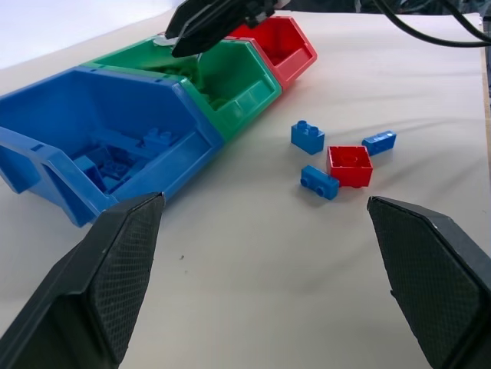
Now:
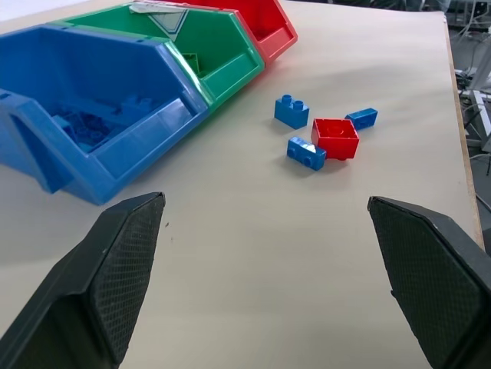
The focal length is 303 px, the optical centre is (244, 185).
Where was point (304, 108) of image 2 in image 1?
[319, 134]
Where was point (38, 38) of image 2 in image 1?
[71, 80]
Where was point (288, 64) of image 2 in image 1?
[308, 84]
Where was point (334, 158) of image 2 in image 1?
[349, 186]
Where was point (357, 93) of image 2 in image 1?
[378, 112]
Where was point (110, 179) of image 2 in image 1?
hidden
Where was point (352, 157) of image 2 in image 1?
[367, 185]
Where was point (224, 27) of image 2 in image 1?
[241, 56]
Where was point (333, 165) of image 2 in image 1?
[347, 193]
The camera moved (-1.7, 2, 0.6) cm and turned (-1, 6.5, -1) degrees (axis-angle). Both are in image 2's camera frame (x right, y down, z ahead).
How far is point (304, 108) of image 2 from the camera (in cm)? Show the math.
Same point in image 1: (319, 134)
Lens distortion: small
Without the rotation = (319, 134) rotated by (1, -6.5, 1) degrees = (284, 131)
Disparity in y = 131 - 108 = 23 px
Pixels from centre = 131 - 185 = -54 px
Depth = (focal length * move down - pixels from centre * move ahead) / disparity = (303 * 2 - (-54) * 0.6) / 23 = (606 - (-32.4)) / 23 = 638.4 / 23 = 27.8 cm
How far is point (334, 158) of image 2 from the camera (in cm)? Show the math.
Same point in image 1: (349, 186)
Lens distortion: small
Without the rotation = (349, 186) rotated by (1, -6.5, 1) degrees = (312, 182)
Disparity in y = 182 - 158 = 24 px
Pixels from centre = 182 - 185 = -3 px
Depth = (focal length * move down - pixels from centre * move ahead) / disparity = (303 * 2 - (-3) * 0.6) / 24 = (606 - (-1.8)) / 24 = 607.8 / 24 = 25.3 cm
